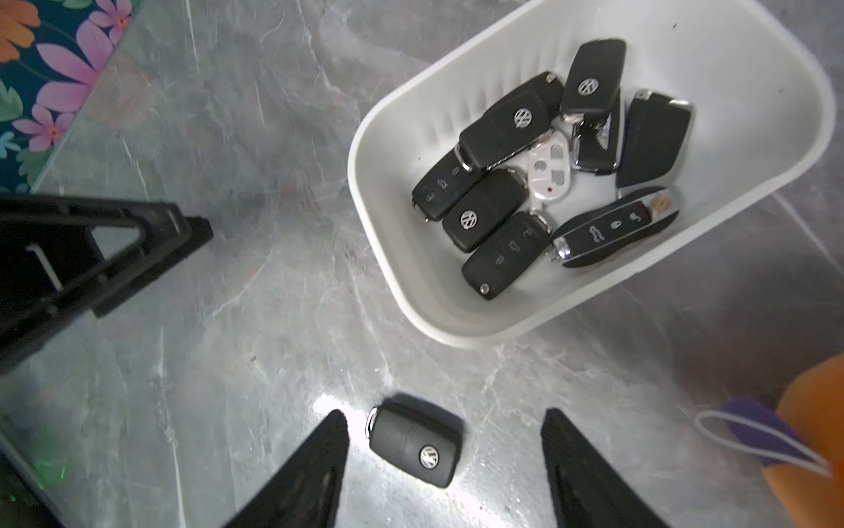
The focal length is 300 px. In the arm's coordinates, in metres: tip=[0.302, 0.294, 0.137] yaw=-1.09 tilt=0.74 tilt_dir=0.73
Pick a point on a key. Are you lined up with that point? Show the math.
Key: at (414, 448)
Going straight down, the gripper lands at: (471, 377)
Gap right in the image ≈ -0.037 m
Gap up in the image ≈ -0.041 m
Image right, in the arm's axes = (cos(yaw), sin(yaw)) = (cos(-1.09), sin(-1.09)) = (0.462, -0.887)
Image up, in the arm's axes = (-sin(yaw), cos(yaw)) = (0.887, 0.462)
Move = gap right * image right + gap up * image up = -0.037 * (0.462, -0.887) + (-0.041) * (0.887, 0.462) = (-0.053, 0.014) m
Target = tip + move = (0.302, 0.294) + (-0.053, 0.014) = (0.249, 0.308) m
Distance to move = sqrt((-0.053)^2 + 0.014^2) = 0.055 m
Lined up (within 0.02 m)? 0.055 >= 0.02, so no
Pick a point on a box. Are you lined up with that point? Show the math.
Box: at (754, 68)
Going straight down, the gripper lands at: (471, 377)
Gap right in the image ≈ 0.167 m
Gap up in the image ≈ 0.165 m
Image right, in the arm's axes = (cos(yaw), sin(yaw)) = (cos(-1.09), sin(-1.09)) = (0.462, -0.887)
Image up, in the arm's axes = (-sin(yaw), cos(yaw)) = (0.887, 0.462)
Move = gap right * image right + gap up * image up = 0.167 * (0.462, -0.887) + 0.165 * (0.887, 0.462) = (0.224, -0.072) m
Target = tip + move = (0.302, 0.294) + (0.224, -0.072) = (0.526, 0.222) m
Distance to move = sqrt(0.224^2 + (-0.072)^2) = 0.235 m
Lined up (within 0.02 m)? 0.235 >= 0.02, so no
